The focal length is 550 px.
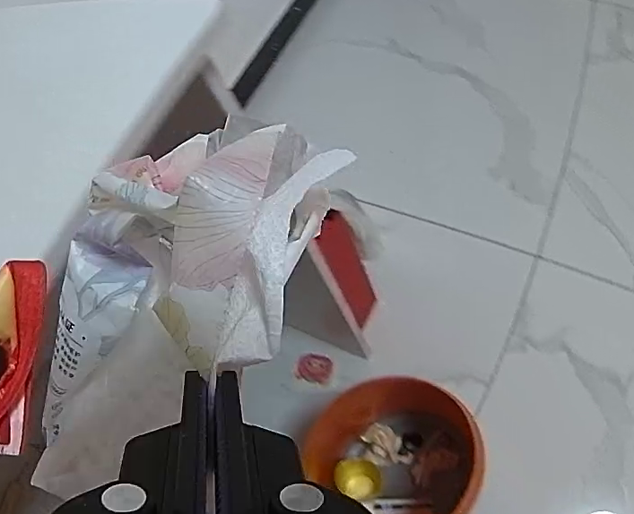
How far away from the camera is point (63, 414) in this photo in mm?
149

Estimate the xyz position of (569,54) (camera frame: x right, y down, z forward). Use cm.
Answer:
(61.6, -46.0, 114.5)

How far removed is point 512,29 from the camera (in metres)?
1.229

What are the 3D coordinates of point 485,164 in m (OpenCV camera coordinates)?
(0.346, -0.182, 1.073)

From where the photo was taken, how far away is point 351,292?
0.859 meters

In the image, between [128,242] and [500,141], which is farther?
[500,141]

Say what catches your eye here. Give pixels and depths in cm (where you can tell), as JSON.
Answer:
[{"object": "round orange bin", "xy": [391, 455], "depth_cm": 83.0}, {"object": "marble-patterned tile floor", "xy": [516, 92], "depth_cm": 113.5}, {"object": "clear plastic bag", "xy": [247, 227]}]

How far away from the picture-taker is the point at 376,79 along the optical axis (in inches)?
49.88

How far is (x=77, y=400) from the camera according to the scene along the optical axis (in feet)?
0.481

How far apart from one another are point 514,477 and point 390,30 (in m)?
1.071

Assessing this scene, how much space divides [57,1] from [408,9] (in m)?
0.912

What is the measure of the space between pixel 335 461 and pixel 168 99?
634 mm

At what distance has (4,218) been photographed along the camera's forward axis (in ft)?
1.025

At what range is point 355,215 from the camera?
83.5 centimetres

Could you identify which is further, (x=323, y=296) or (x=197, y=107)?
(x=323, y=296)

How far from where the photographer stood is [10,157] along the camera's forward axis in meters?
0.342

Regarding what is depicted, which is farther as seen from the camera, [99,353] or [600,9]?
[600,9]

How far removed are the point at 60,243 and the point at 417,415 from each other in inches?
27.42
